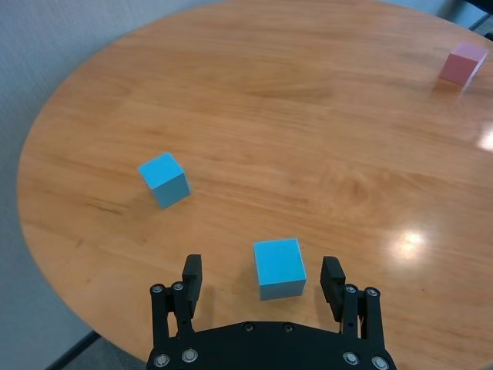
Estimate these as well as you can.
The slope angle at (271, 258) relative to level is 1°.
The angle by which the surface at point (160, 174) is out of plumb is 89°.
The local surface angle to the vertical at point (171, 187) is 1°.
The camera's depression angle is 51°.
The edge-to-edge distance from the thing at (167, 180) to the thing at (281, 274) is 88 millimeters.
